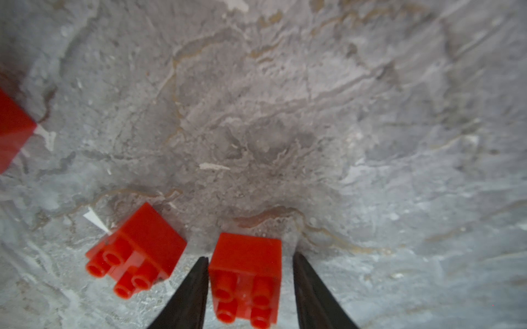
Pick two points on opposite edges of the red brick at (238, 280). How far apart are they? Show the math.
Real span ≈ 3.1 cm
Edge pixels: (210, 277), (280, 285)
Apparent span = sqrt((280 - 210)^2 + (285 - 277)^2) = 70 px
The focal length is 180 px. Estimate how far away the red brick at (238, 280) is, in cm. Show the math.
Distance from the camera = focal length * real span / apparent span = 180 * 3.1 / 70 = 8.0 cm
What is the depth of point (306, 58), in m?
0.061
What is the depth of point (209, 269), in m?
0.080
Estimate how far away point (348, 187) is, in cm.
7.7
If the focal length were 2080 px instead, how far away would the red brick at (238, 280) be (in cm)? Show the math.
Distance from the camera = focal length * real span / apparent span = 2080 * 3.1 / 70 = 92.1 cm
